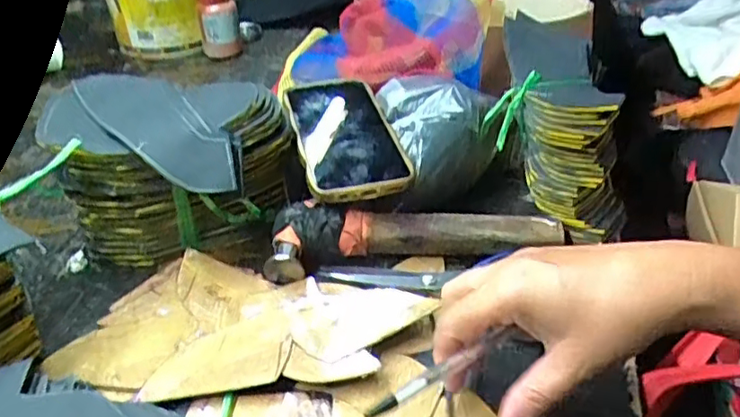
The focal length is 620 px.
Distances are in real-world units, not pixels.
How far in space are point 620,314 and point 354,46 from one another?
1.812 feet

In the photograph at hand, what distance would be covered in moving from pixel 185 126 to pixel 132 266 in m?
0.12

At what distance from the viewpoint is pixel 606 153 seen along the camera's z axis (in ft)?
1.55

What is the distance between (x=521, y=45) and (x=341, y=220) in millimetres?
295

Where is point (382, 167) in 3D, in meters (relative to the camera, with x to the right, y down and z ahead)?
(0.010, -0.032, 0.491)

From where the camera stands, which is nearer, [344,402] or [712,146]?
[344,402]

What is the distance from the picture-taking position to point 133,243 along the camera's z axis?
0.49 m

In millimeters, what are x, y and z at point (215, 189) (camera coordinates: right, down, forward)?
(-112, -14, 447)

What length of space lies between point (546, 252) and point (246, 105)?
265mm

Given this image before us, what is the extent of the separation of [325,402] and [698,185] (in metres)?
0.63

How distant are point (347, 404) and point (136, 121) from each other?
10.57 inches

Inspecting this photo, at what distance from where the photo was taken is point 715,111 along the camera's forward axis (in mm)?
993

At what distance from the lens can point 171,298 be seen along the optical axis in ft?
1.47

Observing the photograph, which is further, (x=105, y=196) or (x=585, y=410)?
(x=105, y=196)

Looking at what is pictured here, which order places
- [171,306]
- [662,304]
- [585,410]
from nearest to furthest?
[662,304], [585,410], [171,306]

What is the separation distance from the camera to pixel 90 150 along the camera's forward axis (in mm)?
452

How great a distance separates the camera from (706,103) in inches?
40.30

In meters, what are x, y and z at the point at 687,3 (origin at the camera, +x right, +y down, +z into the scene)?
(0.633, -0.409, 1.237)

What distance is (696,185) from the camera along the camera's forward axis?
0.80m

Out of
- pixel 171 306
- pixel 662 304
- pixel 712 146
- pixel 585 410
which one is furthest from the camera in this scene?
pixel 712 146

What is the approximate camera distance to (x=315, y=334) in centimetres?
41.0

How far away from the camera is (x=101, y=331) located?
1.423 feet

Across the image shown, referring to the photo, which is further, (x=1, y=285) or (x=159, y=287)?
(x=159, y=287)
